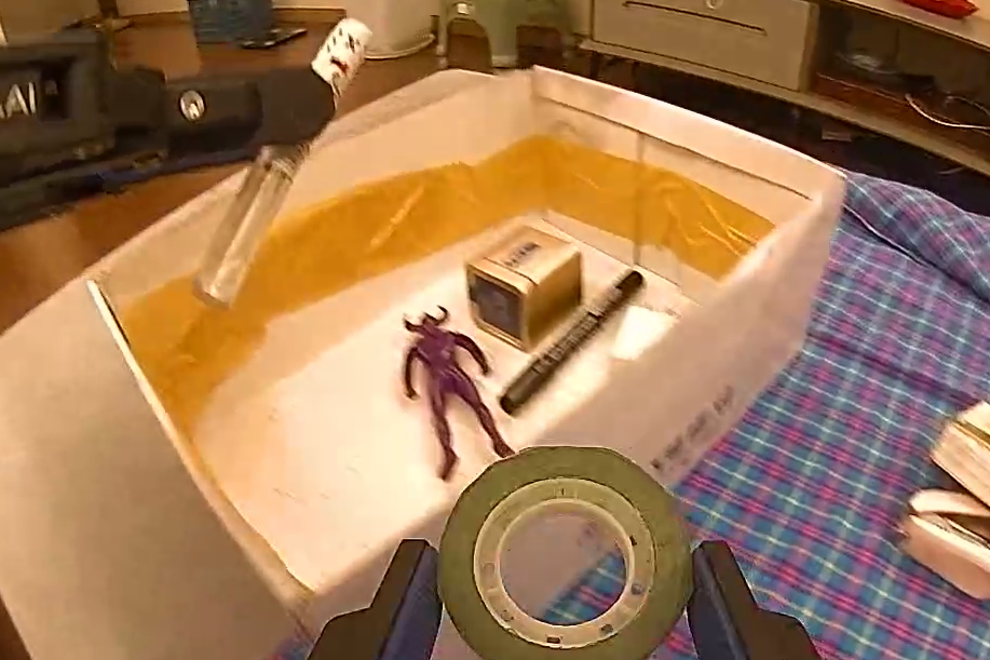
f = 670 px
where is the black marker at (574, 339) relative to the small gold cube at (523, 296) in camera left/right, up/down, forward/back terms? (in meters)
0.028 meters right, 0.022 meters down, 0.018 meters forward.

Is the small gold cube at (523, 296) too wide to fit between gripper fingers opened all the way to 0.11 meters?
No.

